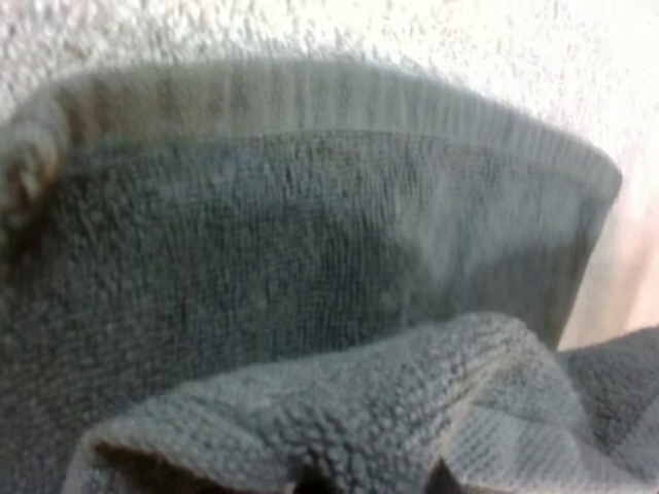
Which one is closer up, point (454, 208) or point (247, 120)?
Point (247, 120) is closer.
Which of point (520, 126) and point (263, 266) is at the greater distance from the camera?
Point (520, 126), I'd say.
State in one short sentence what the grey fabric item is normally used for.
It is normally used for drying or wiping things.
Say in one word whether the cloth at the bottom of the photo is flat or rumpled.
Rumpled
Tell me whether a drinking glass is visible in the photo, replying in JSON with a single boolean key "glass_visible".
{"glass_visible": false}
